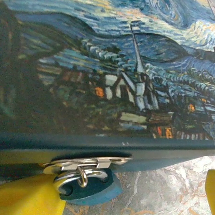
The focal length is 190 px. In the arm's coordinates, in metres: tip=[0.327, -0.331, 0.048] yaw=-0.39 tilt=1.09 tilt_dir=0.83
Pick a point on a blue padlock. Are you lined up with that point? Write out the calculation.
Blue padlock: pixel (93, 188)
Spot straight below the gripper: (136, 180)
Error right in the picture ≈ -0.022 m
Error up in the picture ≈ -0.006 m
Picture right, in the arm's axes = (cos(yaw), sin(yaw)) = (cos(-0.39), sin(-0.39)) = (0.925, -0.380)
Picture up, in the arm's axes = (-sin(yaw), cos(yaw)) = (0.380, 0.925)
Move = error right × picture right + error up × picture up = -0.022 × (0.925, -0.380) + (-0.006) × (0.380, 0.925) = (-0.023, 0.003) m
Goal = tip + move = (0.327, -0.331) + (-0.023, 0.003) = (0.304, -0.328) m
Distance to move = √((-0.023)² + 0.003²) = 0.023 m
Lined up (within 0.02 m)? 0.023 ≥ 0.02, so no
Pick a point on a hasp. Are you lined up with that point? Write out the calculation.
Hasp: pixel (91, 163)
Spot straight below the gripper: (136, 180)
Error right in the picture ≈ -0.030 m
Error up in the picture ≈ 0.000 m
Picture right, in the arm's axes = (cos(yaw), sin(yaw)) = (cos(-0.39), sin(-0.39)) = (0.925, -0.380)
Picture up, in the arm's axes = (-sin(yaw), cos(yaw)) = (0.380, 0.925)
Move = error right × picture right + error up × picture up = -0.030 × (0.925, -0.380) + 0.000 × (0.380, 0.925) = (-0.028, 0.011) m
Goal = tip + move = (0.327, -0.331) + (-0.028, 0.011) = (0.299, -0.320) m
Distance to move = √((-0.028)² + 0.011²) = 0.030 m
Lined up (within 0.02 m)? 0.030 ≥ 0.02, so no
